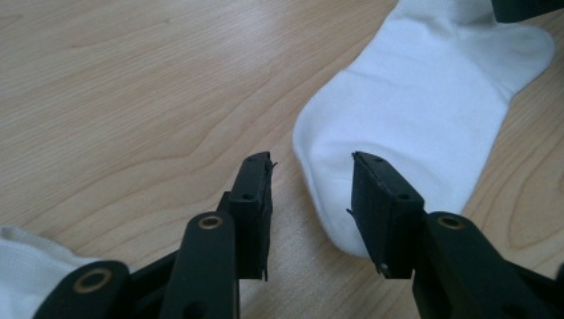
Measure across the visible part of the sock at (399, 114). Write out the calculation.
Real span ≈ 8.1 cm
Edges: (335, 77), (483, 164)
Span in pixels = √((483 − 335)² + (164 − 77)²) = 172 px
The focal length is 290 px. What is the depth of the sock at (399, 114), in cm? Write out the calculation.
Depth = focal length × real span ÷ span in pixels = 290 × 8.1 ÷ 172 = 13.7 cm
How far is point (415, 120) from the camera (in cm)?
13.1
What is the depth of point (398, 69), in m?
0.156
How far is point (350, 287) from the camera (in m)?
0.107
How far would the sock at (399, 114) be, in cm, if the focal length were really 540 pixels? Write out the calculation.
Depth = focal length × real span ÷ span in pixels = 540 × 8.1 ÷ 172 = 25.4 cm
